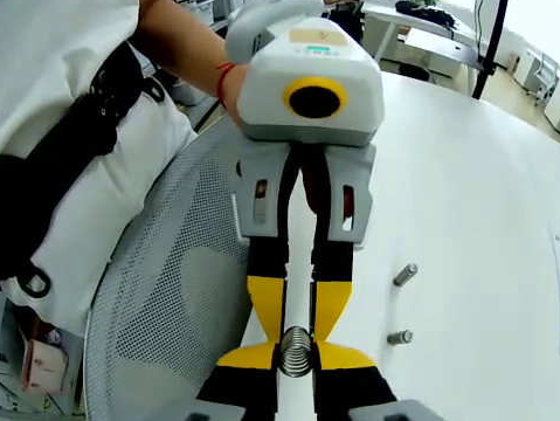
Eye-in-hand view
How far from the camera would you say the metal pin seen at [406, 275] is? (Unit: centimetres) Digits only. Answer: 26.1
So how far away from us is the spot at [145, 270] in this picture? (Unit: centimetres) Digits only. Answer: 23.6
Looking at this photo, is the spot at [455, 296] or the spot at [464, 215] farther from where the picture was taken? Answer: spot at [464, 215]
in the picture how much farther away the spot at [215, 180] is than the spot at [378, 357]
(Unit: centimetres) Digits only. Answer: 7.2
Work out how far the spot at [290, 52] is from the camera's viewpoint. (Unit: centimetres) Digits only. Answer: 8.7
